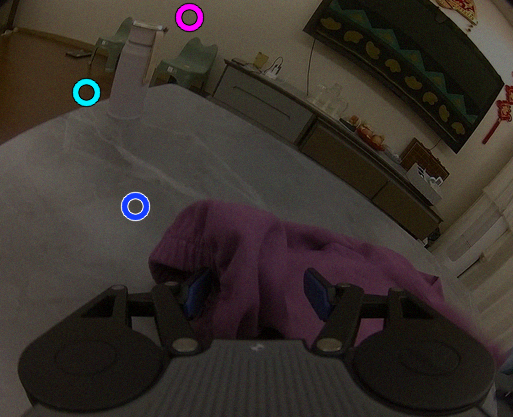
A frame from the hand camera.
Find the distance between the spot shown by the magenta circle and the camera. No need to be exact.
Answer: 149 centimeters
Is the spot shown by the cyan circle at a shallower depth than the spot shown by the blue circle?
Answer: no
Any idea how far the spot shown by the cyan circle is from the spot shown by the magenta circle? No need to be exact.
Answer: 103 centimeters
